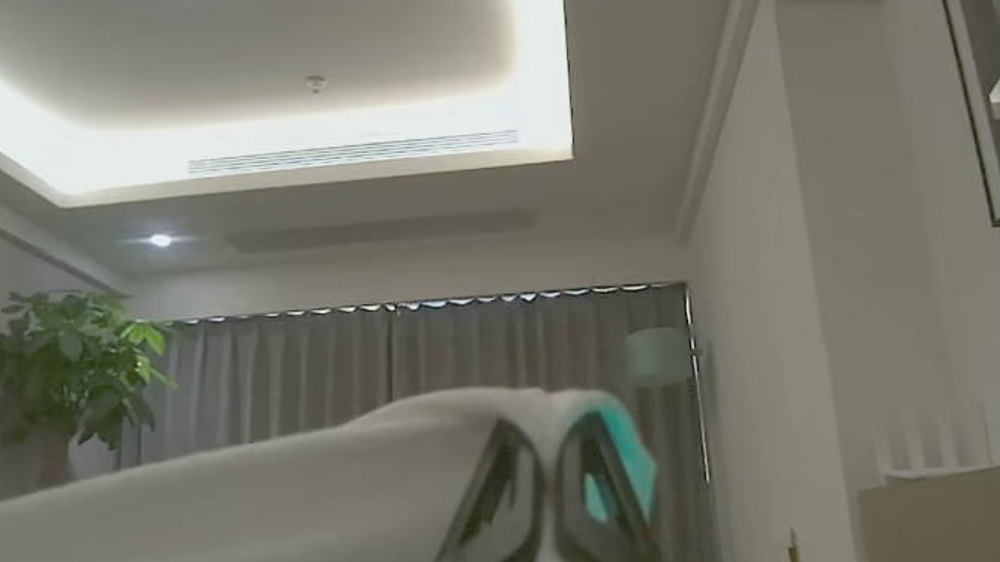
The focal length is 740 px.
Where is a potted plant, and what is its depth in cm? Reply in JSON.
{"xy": [65, 366], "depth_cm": 292.0}
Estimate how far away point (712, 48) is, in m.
2.41
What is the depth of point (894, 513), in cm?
138.1
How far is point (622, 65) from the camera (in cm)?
249.8
